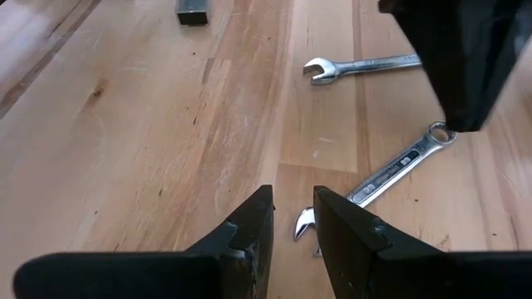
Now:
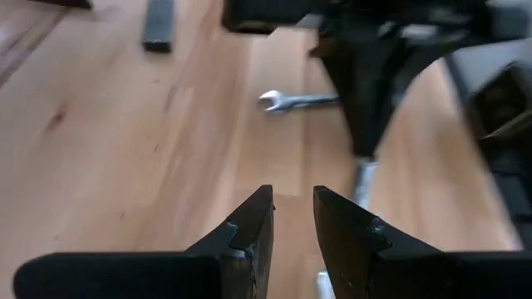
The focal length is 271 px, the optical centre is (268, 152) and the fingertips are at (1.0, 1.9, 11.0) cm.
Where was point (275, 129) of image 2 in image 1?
[324, 100]
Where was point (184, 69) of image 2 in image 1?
[222, 40]
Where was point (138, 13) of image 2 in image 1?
out of view
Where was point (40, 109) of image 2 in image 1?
[80, 87]
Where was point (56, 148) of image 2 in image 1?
[95, 124]
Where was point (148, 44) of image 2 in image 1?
[182, 15]
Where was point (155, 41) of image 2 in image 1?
[191, 11]
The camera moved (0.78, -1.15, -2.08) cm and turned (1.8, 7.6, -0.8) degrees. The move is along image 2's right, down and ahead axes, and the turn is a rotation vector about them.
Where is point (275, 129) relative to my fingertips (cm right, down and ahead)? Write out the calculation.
In image 1: (324, 100)
Lens distortion: small
With the camera's turn undone = (324, 100) rotated by (-1.8, -7.6, 0.8) degrees = (288, 110)
Disparity in y = 110 - 129 = -19 px
Pixels from centre = 110 - 152 = -42 px
Depth = (focal length * move down - pixels from centre * move ahead) / disparity = (271 * (-1.15) - (-42) * (-2.08)) / (-19) = (-311.65 - 87.36) / (-19) = -399.01 / (-19) = 21.0 cm
Right of the camera = (x - centre x) * depth / focal length = (275 - 268) * 21.0 / 271 = 0.5 cm
Down from the camera = (y - centre y) * depth / focal length = (129 - 152) * 21.0 / 271 = -1.8 cm
Offset = (right, down, depth) - fingertips = (0.5, -1.8, 21.0) - (1.0, 1.9, 11.0) = (-0.5, -3.7, 10.0) cm
Between the fingers? no
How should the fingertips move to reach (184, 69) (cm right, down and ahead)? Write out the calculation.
In image 1: (222, 40)
Lens distortion: small
With the camera's turn undone = (222, 40) rotated by (-1.8, -7.6, 0.8) degrees = (186, 46)
Disparity in y = 46 - 69 = -23 px
Pixels from centre = 46 - 152 = -106 px
Depth = (focal length * move down - pixels from centre * move ahead) / disparity = (271 * (-1.15) - (-106) * (-2.08)) / (-23) = (-311.65 - 220.48) / (-23) = -532.13 / (-23) = 23.1 cm
Right of the camera = (x - centre x) * depth / focal length = (184 - 268) * 23.1 / 271 = -7.2 cm
Down from the camera = (y - centre y) * depth / focal length = (69 - 152) * 23.1 / 271 = -7.1 cm
Offset = (right, down, depth) - fingertips = (-7.2, -7.1, 23.1) - (1.0, 1.9, 11.0) = (-8.2, -9.0, 12.1) cm
Between the fingers? no
